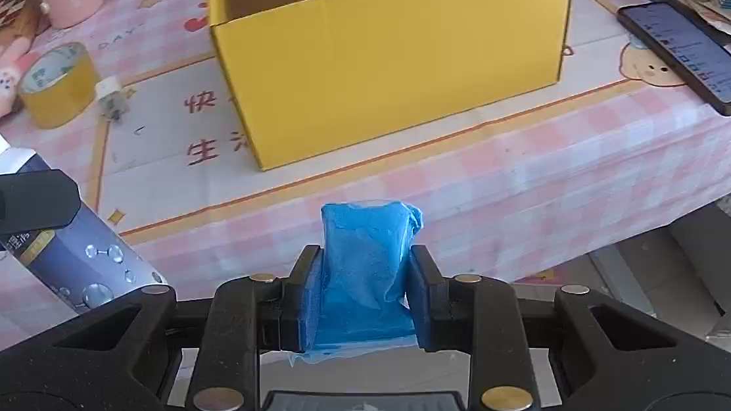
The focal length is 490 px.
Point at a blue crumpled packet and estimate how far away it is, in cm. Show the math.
Position in the image: (369, 262)
Edges: (357, 342), (368, 203)
Size in the image = √((368 - 357)² + (342 - 203)²) = 139 px
True size ≈ 3.9 cm
Depth = focal length · true size / size in the image = 490 · 3.9 / 139 = 13.7 cm
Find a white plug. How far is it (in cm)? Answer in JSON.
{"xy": [109, 95], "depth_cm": 39.1}
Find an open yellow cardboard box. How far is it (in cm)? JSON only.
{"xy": [392, 45], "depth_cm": 29.8}
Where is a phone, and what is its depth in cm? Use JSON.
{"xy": [691, 58], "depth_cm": 36.1}
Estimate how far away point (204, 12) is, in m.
0.532
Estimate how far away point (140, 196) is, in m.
0.334
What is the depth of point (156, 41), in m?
0.498
